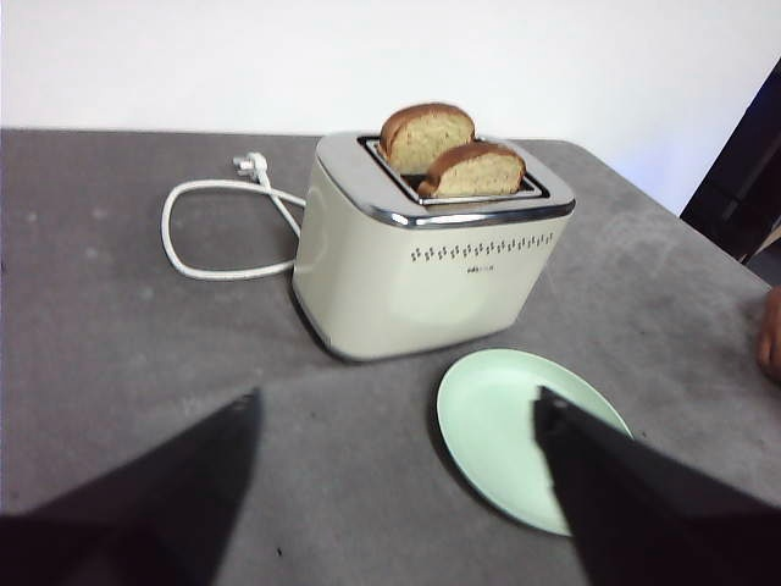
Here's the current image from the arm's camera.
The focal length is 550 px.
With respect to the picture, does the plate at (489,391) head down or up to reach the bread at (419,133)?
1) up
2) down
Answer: 1
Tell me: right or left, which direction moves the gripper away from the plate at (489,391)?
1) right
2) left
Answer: 2
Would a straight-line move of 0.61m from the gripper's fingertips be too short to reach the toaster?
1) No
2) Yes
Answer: 1
